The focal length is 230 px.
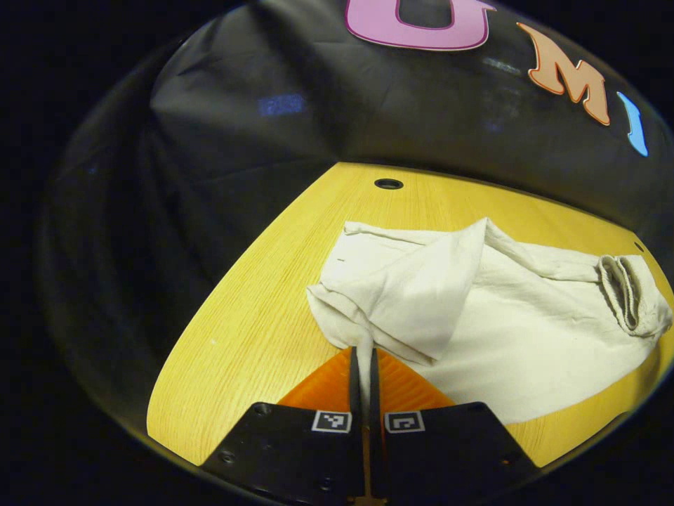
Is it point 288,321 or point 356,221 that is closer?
point 288,321

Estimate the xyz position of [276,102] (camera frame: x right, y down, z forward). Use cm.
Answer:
(-13.5, -33.9, 34.5)

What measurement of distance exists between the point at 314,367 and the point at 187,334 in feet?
0.38

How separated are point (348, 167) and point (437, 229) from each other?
0.28m

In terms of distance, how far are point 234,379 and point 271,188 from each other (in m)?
0.47

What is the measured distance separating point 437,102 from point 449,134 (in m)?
0.08

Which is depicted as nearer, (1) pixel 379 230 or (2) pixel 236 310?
(2) pixel 236 310

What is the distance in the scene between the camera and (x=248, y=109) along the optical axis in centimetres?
34.8

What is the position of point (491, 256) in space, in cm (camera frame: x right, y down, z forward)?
(14.3, 0.3, 17.4)

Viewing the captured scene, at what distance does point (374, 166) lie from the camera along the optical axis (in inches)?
18.01

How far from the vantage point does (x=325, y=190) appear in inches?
14.25

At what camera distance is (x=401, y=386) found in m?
0.09

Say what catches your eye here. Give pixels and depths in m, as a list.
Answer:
- trousers [481,309]: 0.146 m

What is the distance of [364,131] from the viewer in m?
0.40

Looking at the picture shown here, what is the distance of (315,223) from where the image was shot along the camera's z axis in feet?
0.93

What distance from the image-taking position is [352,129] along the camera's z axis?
399 mm

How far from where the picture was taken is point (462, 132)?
0.34 meters

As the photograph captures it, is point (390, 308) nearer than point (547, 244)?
Yes
